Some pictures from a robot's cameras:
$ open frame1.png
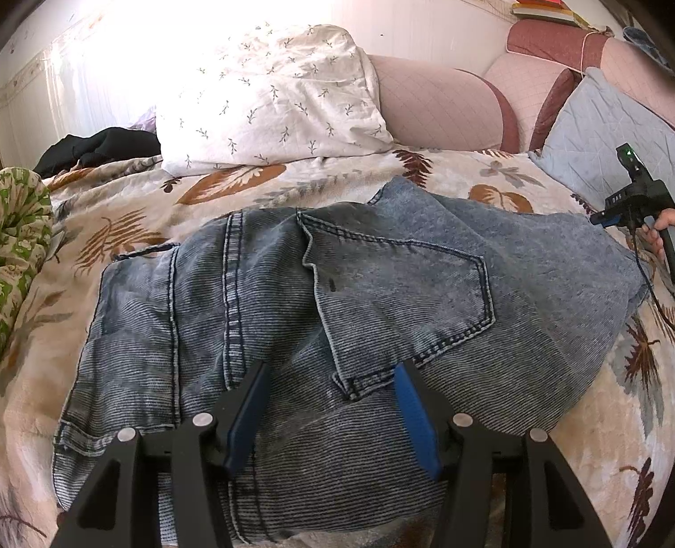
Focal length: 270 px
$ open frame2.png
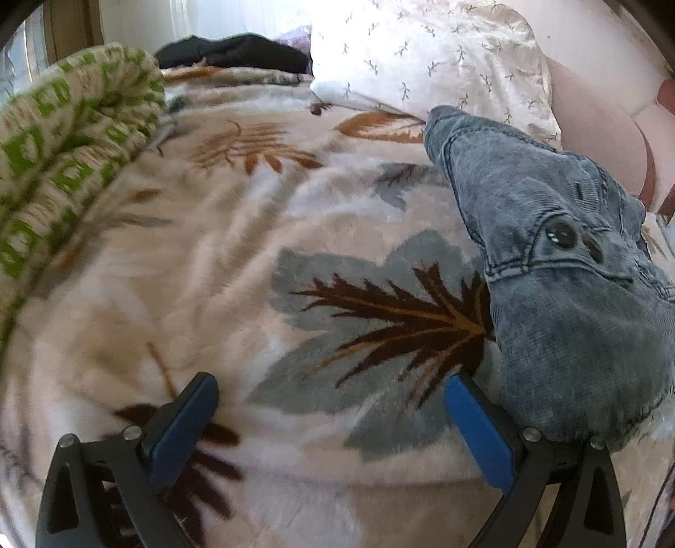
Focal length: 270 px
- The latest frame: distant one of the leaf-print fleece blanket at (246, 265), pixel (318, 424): leaf-print fleece blanket at (246, 265)
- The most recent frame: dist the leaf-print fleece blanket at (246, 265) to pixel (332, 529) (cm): 12
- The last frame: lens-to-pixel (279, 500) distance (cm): 7
